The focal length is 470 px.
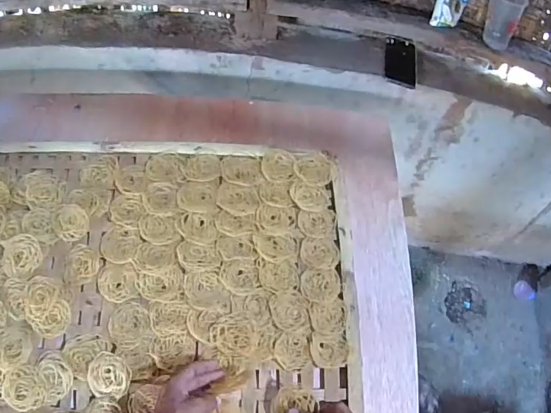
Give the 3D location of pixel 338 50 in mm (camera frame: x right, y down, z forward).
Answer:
(138, -329, 943)

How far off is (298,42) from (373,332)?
1.937ft

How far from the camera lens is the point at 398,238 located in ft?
2.584

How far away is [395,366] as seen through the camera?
672mm

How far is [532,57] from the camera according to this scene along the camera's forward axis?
0.881 metres

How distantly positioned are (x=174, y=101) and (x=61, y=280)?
39.8 centimetres

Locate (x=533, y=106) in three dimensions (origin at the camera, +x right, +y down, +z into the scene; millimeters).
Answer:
(617, -252, 975)

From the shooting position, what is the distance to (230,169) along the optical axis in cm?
78.9

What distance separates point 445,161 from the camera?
115.3 centimetres

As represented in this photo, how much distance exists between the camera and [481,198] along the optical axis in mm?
1287

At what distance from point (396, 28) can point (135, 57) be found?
528 mm

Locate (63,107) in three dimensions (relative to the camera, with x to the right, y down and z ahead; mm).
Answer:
(-396, -200, 818)

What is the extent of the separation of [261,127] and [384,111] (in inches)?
12.21

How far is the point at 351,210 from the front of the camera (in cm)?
79.6

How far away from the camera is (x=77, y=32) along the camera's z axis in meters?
0.851

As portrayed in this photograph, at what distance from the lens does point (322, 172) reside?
81.0 centimetres

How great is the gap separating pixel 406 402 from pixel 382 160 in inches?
16.97
